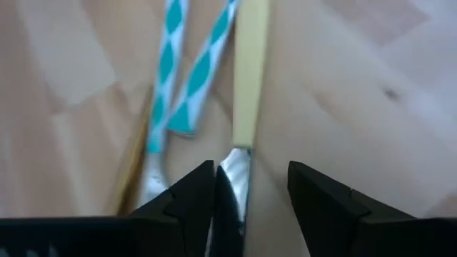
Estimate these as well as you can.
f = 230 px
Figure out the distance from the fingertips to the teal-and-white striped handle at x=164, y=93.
5.3 cm.
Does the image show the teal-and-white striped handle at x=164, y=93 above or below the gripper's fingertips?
Above.
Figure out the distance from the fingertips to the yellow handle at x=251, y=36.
6.3 cm.
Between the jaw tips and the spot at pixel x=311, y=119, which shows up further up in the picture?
The spot at pixel x=311, y=119.
